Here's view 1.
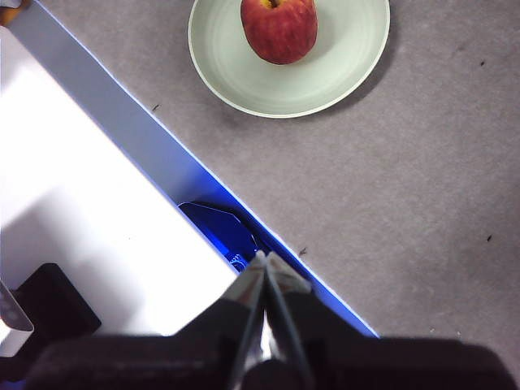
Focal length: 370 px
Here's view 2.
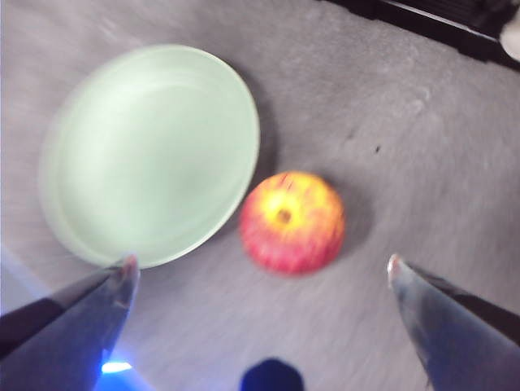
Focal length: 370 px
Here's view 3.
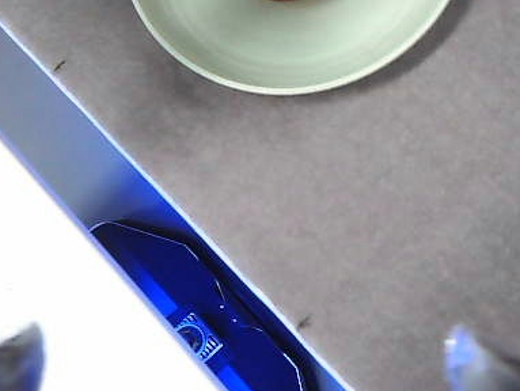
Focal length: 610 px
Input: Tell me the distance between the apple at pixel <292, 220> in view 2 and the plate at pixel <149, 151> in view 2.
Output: 17.8 centimetres.
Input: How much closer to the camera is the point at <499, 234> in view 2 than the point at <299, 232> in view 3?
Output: 9.1 centimetres.
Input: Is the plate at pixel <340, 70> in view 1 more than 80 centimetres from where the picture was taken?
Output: No.
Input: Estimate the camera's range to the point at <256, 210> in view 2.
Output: 24.1 centimetres.
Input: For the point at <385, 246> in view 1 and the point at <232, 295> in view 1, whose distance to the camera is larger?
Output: The point at <385, 246> in view 1.
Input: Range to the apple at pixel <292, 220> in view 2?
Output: 23.2 centimetres.
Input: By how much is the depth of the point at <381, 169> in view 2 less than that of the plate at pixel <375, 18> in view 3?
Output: 7.5 centimetres.
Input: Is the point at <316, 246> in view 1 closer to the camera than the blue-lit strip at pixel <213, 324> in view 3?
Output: Yes.
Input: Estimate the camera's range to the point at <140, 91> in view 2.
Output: 36.5 centimetres.
